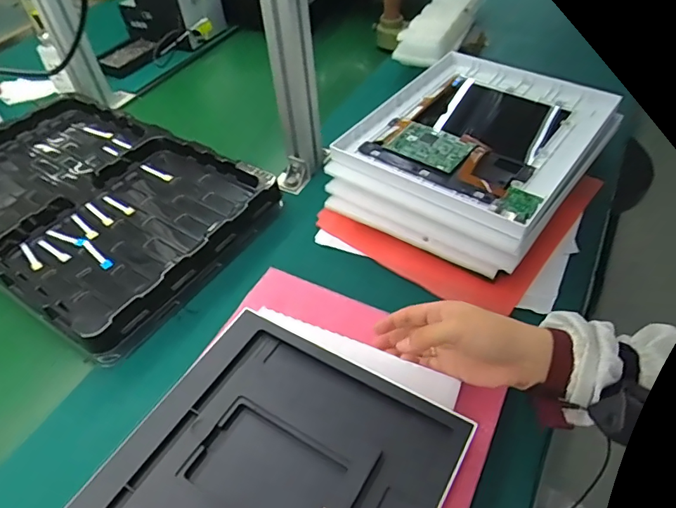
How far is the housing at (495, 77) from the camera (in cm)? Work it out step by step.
Opposite edges: (331, 158), (620, 97)
True size ≈ 38.8 cm
Size in pixels = sqrt((620 - 331)^2 + (158 - 97)^2) = 295 px
Focal length ≈ 500 px
Distance from the camera = focal length * true size / size in pixels = 500 * 38.8 / 295 = 65.8 cm
